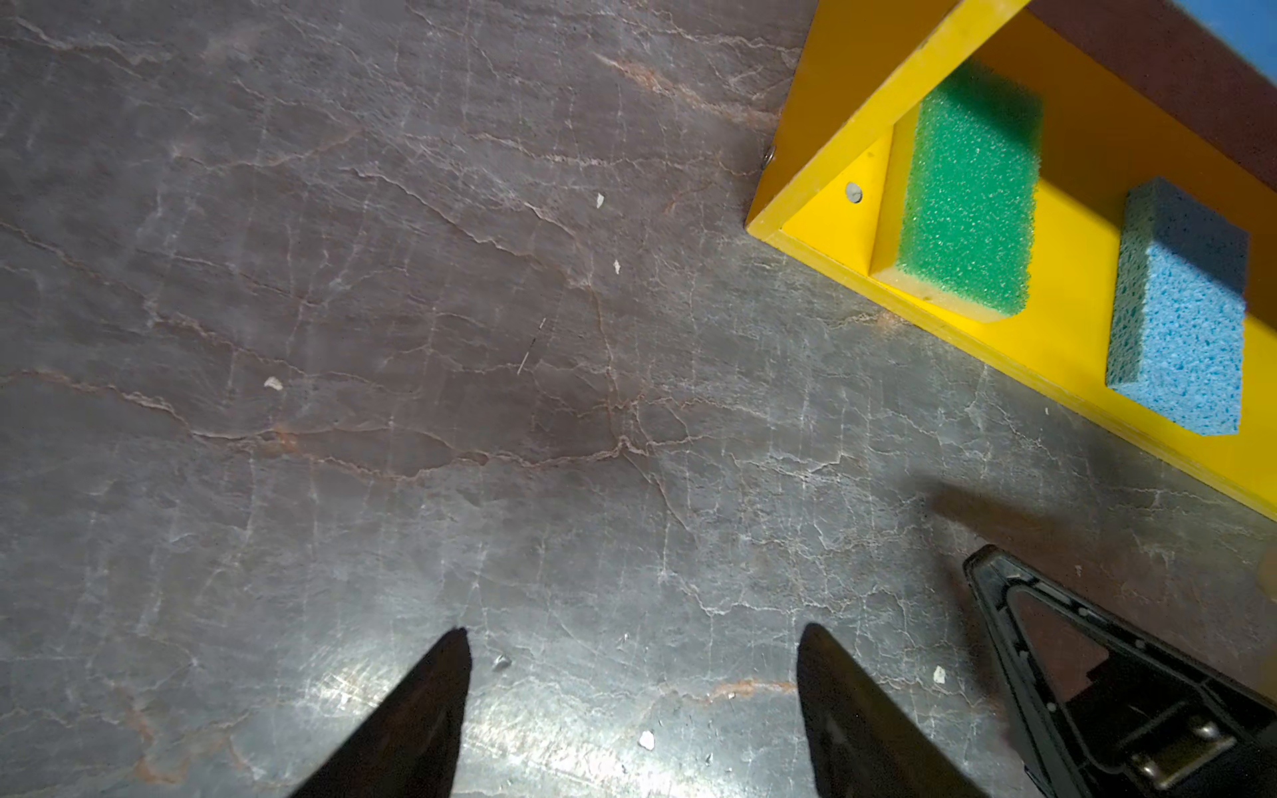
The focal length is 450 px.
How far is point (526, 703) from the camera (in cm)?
16.9
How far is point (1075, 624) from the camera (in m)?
0.163
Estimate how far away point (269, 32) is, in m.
0.176
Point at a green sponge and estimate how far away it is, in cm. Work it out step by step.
Location: (968, 139)
Edge pixels: (947, 309), (981, 66)
Span in the image = sqrt((981 - 947)^2 + (309 - 66)^2) = 245 px
True span ≈ 11.5 cm
Depth = focal length * true span / span in the image = 450 * 11.5 / 245 = 21.1 cm
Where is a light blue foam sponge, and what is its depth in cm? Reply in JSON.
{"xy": [1164, 234], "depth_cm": 24.7}
